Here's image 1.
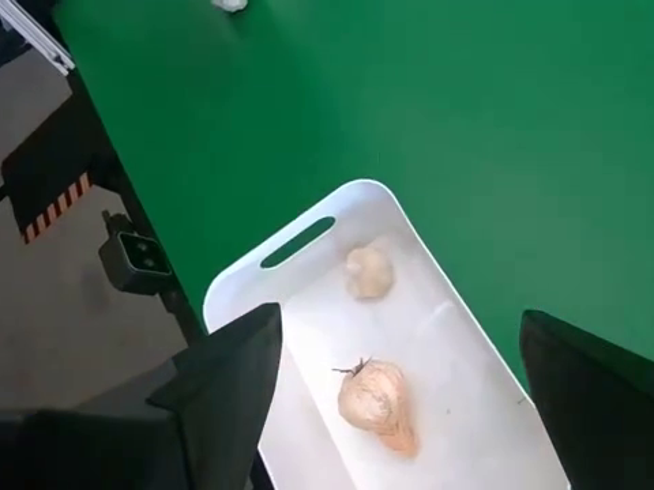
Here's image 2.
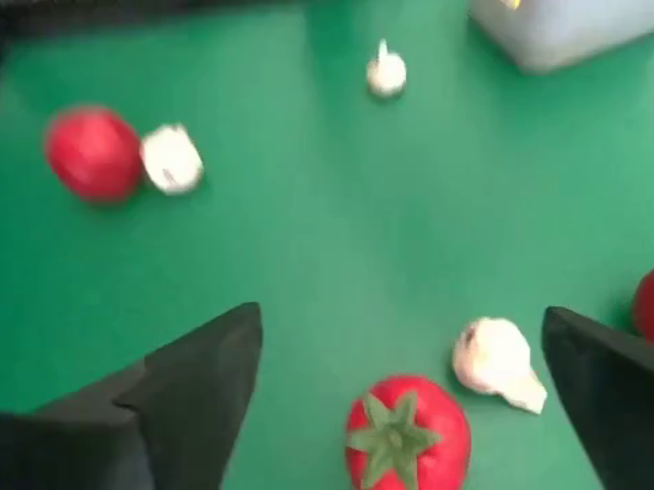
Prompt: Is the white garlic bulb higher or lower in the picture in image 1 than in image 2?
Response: Lower

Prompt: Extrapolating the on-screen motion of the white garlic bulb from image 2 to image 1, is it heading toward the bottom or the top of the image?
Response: The bottom

